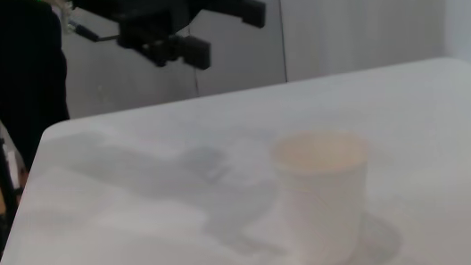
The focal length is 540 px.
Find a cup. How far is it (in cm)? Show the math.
Pixel: (327, 214)
Opposite edges: (281, 199), (364, 199)
Size in pixels = 364 - 281 = 83 px
Physical size ~ 6.0 cm
Distance = focal length * physical size / size in pixels = 540 * 6.0 / 83 = 39.0 cm
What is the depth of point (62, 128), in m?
0.69
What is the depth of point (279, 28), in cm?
214.8
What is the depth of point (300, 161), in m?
0.42
